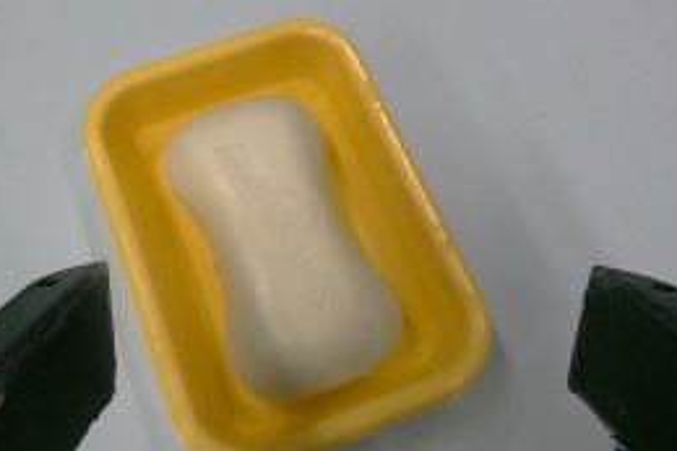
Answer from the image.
> Planning a pinch grasp on the yellow dish at (251, 434): how wide is it, in centimetres? No need to be exact. Reply in plain English.
I'd estimate 9 cm.
> How long is the yellow dish at (251, 434) at its longest point, in centimetres? No need to be exact. Reply in plain English.
About 13 cm.
> The yellow dish at (251, 434) is how far from the camera, in centimetres? No need to be exact. Reply in plain English.
The camera is 16 cm from the yellow dish at (251, 434).
> Please report the distance between the lens and the soap at (311, 301). (in centimetres) No need to be exact. Reply in plain English.
I'd estimate 15 cm.
